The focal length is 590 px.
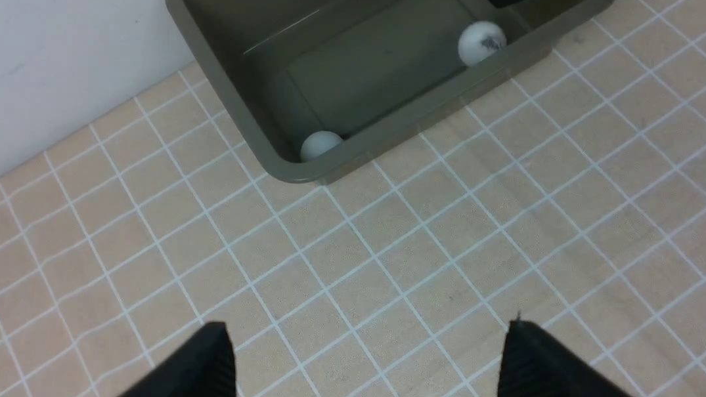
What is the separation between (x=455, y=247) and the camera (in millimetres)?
475

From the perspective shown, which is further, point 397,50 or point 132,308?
point 397,50

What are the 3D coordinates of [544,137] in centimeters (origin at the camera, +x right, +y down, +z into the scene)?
(16.4, -5.2, 51.1)

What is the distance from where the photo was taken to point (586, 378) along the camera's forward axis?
0.09 meters

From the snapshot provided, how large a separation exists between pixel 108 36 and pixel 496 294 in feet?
1.25

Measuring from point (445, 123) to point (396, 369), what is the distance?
21.7cm

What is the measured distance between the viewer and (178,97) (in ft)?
1.82

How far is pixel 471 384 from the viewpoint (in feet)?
1.41

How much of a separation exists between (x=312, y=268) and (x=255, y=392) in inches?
4.08

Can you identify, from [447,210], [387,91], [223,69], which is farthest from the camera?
[387,91]

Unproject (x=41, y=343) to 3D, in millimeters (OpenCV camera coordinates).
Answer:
(-246, 115, 468)

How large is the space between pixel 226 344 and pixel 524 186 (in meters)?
0.42

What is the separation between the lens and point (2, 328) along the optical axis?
0.48 m

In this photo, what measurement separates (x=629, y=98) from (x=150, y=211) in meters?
0.43

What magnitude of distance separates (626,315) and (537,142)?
0.520 ft

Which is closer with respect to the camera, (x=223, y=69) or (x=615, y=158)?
(x=223, y=69)

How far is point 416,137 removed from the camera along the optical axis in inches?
20.46

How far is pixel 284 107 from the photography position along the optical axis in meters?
0.54

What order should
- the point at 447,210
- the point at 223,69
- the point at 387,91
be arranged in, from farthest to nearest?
the point at 387,91 → the point at 447,210 → the point at 223,69

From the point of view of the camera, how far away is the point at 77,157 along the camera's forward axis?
0.54 m

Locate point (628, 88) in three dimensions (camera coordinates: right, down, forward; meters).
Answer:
(0.242, -0.096, 0.526)

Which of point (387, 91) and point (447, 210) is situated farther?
point (387, 91)

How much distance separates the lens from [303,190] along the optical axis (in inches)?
19.90
